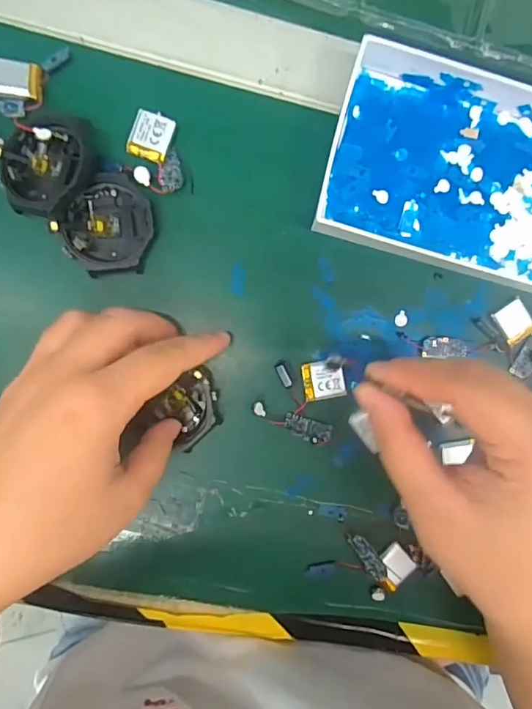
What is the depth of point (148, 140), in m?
0.248
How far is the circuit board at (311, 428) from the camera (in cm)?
26.6
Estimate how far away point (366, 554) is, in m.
0.263
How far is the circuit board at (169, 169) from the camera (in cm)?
25.3
